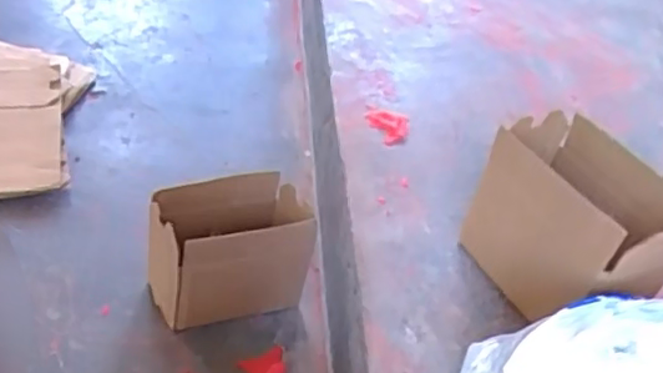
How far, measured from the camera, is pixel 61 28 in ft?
5.25

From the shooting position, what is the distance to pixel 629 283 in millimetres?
758

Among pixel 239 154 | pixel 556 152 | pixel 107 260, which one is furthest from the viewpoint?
pixel 239 154

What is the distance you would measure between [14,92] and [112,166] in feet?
0.79

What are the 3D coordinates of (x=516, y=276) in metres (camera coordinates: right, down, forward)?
(0.209, 0.106, 0.850)

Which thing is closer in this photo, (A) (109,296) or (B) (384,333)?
(B) (384,333)

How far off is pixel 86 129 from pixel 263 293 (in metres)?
0.55

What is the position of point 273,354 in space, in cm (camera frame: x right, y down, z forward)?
(-8.5, 23.9, 98.2)

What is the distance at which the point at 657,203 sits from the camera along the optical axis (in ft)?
2.58

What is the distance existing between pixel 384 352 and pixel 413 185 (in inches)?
11.52

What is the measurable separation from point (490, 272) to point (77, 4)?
49.84 inches

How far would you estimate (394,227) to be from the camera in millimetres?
950

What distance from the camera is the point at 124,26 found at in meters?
1.60

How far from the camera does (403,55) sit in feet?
4.21

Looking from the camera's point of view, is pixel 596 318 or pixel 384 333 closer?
pixel 596 318

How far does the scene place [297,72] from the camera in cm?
147.9

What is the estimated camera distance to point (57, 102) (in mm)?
1254

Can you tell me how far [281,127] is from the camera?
4.514 ft

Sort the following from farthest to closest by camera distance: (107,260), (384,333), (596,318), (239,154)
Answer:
(239,154) → (107,260) → (384,333) → (596,318)

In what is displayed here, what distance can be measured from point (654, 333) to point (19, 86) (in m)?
1.10

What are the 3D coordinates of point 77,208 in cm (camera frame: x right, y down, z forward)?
(-43.6, 3.7, 115.9)

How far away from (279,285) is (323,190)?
161 millimetres
